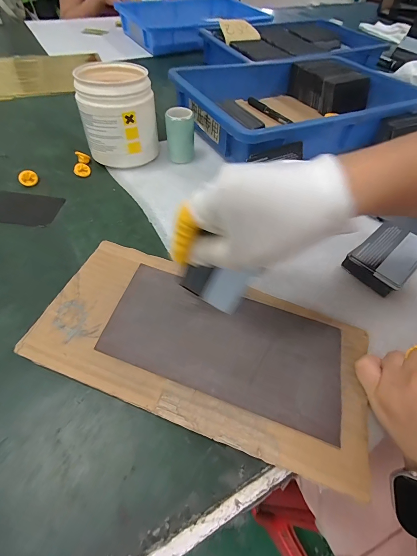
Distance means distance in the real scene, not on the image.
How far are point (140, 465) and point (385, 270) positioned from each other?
0.28 metres

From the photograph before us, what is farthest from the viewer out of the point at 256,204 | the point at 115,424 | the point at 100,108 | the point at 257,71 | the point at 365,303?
the point at 257,71

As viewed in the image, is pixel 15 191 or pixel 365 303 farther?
pixel 15 191

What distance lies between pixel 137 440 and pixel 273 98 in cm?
60.4

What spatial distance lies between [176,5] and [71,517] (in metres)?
1.07

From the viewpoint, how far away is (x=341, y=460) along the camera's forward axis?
19.6cm

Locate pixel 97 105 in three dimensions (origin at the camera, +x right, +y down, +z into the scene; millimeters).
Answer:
(-130, -203, 337)

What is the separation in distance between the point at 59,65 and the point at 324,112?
54.6cm

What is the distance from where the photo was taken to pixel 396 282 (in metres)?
0.28

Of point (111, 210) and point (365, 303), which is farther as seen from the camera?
point (111, 210)

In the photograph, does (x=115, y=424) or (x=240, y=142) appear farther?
(x=240, y=142)

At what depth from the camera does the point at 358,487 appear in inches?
7.43

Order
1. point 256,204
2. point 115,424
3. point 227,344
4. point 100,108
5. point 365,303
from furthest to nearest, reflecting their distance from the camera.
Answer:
point 100,108 → point 365,303 → point 227,344 → point 115,424 → point 256,204

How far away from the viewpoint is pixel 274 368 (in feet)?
0.76

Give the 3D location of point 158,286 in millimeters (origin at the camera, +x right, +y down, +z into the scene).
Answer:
(-48, 8, 279)

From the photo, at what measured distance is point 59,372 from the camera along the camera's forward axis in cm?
22.5

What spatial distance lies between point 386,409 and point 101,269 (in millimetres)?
271

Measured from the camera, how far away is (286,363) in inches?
9.27

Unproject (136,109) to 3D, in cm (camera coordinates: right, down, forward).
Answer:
(-8.8, -20.7, 35.1)

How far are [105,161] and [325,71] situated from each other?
1.403 feet

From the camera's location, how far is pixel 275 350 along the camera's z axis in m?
0.24

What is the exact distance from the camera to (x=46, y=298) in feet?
0.88

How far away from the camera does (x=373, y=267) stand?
293mm
